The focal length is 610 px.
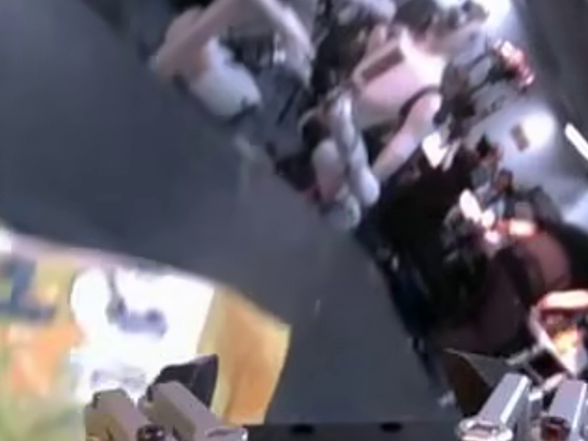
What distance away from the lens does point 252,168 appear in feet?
2.23

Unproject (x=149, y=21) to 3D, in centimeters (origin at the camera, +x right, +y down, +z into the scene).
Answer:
(-75.6, -104.3, 322.7)

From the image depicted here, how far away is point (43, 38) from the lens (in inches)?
17.90

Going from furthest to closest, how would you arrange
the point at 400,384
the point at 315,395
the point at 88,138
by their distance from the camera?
the point at 400,384 → the point at 315,395 → the point at 88,138

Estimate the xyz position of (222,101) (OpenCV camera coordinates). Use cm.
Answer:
(-34.5, -57.5, 297.4)

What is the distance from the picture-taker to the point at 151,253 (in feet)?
1.36

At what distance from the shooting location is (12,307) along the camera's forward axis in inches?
9.65

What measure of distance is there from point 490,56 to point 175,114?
7.847 ft

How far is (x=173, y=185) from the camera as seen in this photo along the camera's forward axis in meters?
0.50

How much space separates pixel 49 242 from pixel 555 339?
3505 millimetres

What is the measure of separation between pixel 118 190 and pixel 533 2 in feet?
24.03

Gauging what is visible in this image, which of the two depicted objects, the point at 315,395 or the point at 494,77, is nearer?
the point at 315,395

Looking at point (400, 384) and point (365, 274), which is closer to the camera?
point (400, 384)

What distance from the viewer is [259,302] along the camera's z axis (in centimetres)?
50.9

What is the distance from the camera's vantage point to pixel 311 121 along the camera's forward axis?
2319mm

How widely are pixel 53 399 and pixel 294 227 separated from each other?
46.6cm

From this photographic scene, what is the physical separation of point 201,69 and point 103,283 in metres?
2.71

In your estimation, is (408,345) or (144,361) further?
(408,345)

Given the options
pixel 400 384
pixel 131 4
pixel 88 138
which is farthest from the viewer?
pixel 131 4

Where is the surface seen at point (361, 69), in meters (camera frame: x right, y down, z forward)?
(0.242, -0.533, 2.162)

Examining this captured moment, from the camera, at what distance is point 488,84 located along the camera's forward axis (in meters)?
2.69

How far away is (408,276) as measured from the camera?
3788 mm

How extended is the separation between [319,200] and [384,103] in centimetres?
45.4
